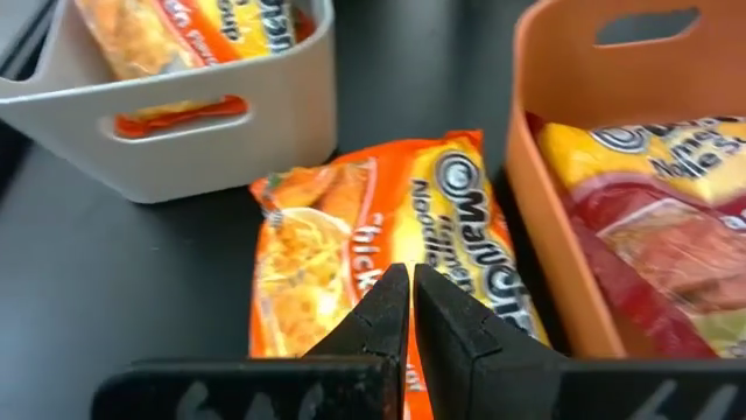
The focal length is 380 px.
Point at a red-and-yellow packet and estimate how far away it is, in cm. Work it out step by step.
Position in the image: (379, 209)
Opposite edges: (258, 250), (508, 236)
Size in pixels = sqrt((508 - 258)^2 + (250 - 236)^2) = 250 px
Actual size ≈ 10.6 cm
Depth = focal length * actual size / size in pixels = 380 * 10.6 / 250 = 16.1 cm
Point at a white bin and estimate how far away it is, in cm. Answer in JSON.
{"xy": [208, 156], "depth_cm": 17.0}
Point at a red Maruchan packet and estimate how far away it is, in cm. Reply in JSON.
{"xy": [651, 176], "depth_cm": 13.8}
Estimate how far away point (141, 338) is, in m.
0.168
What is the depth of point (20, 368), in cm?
16.4
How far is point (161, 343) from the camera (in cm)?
16.7
